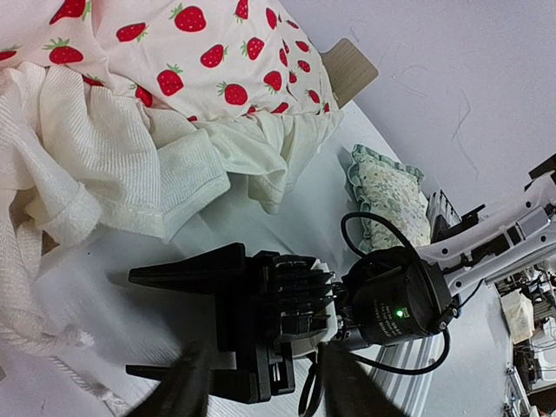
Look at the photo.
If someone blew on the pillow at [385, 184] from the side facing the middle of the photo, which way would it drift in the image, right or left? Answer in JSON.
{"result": "right"}
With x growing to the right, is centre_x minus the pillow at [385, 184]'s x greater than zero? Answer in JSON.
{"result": "no"}
